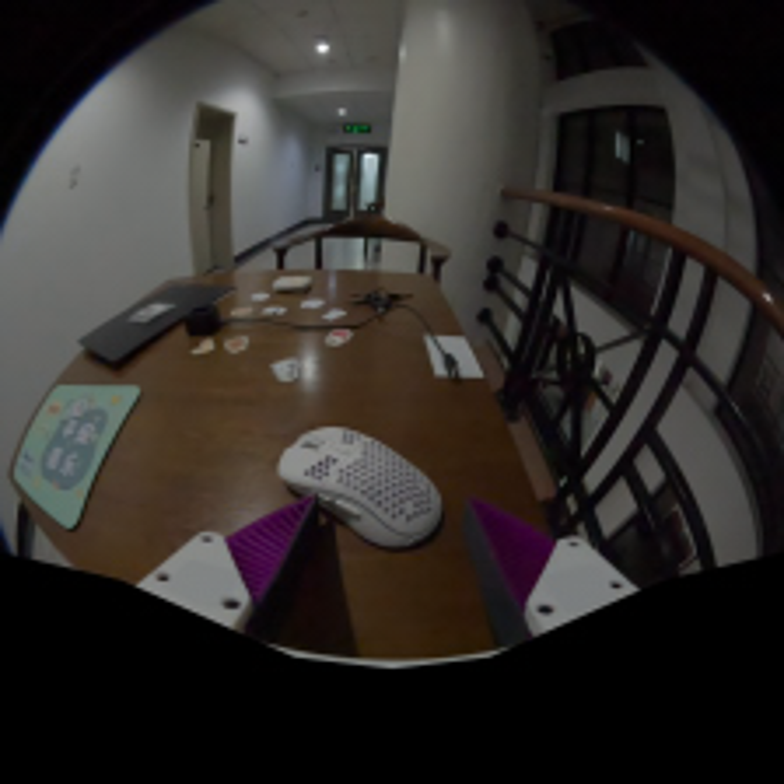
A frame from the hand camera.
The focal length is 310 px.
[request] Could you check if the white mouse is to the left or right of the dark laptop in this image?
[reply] right
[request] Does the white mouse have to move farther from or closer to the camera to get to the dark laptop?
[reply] farther
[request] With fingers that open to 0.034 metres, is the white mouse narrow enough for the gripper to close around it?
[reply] no
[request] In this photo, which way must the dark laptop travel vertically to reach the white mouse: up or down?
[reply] down
